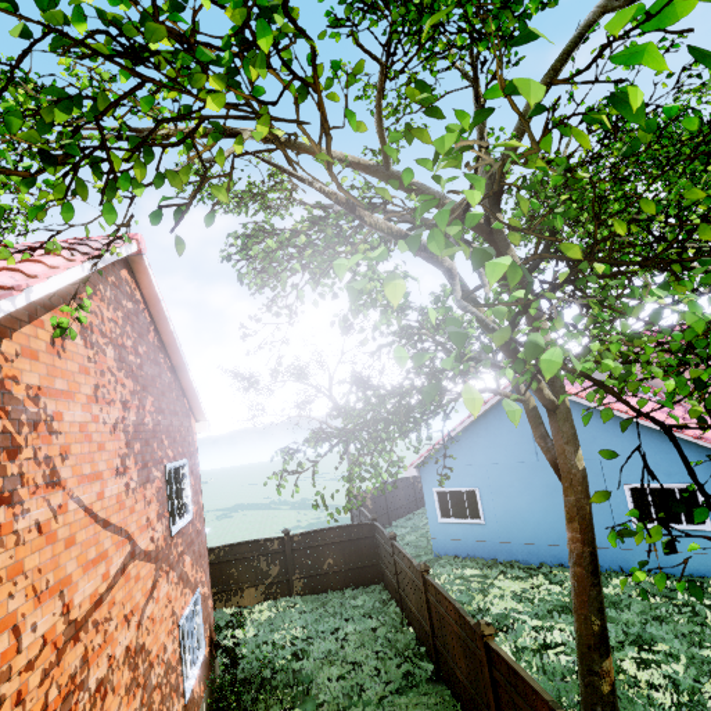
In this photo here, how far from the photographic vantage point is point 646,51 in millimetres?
1197

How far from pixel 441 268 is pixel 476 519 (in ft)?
51.7

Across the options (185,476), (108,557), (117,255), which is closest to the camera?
(108,557)

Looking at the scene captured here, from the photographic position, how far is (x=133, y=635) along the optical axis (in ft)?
19.8

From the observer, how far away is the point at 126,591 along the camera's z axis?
5979 mm

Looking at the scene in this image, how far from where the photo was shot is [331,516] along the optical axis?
8.51 meters

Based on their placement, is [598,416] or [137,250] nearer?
[137,250]

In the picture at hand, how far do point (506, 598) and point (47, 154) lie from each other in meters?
15.7

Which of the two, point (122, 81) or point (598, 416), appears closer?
point (122, 81)

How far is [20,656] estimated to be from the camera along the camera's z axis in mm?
3571

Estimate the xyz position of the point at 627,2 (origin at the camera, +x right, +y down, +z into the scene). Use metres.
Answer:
(4.15, -5.44, 7.22)

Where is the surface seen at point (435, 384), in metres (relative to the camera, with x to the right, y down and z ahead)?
(0.33, 0.12, 1.87)

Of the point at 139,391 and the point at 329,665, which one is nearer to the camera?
the point at 139,391

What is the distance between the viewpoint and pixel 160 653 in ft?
22.9

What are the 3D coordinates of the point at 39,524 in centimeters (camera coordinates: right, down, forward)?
(-309, 166, 410)

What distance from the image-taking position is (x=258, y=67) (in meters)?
2.33

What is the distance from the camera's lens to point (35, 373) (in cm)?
436

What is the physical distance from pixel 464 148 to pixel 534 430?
8.26 meters

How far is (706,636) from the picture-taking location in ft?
36.7

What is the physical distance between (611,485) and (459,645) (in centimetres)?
953

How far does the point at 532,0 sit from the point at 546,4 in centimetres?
157

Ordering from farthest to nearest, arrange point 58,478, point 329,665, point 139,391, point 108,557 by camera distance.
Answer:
point 329,665
point 139,391
point 108,557
point 58,478

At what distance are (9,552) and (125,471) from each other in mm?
2938
